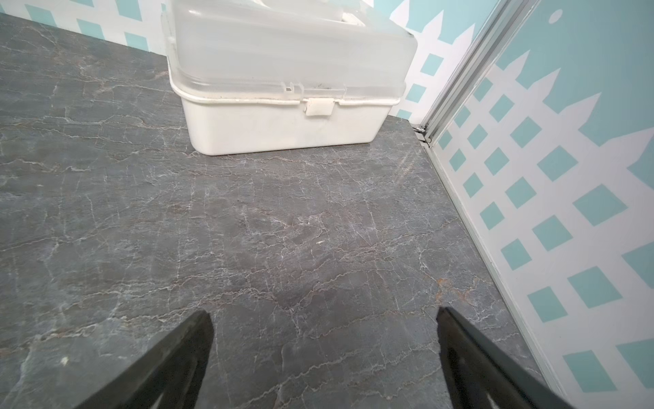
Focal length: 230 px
<question>Which ways, and how much each, should the gripper shift so its fingertips land on the storage box near (287, 73)? Round it. Spell it out.</question>
<answer>left three centimetres, up nine centimetres and forward eighteen centimetres</answer>
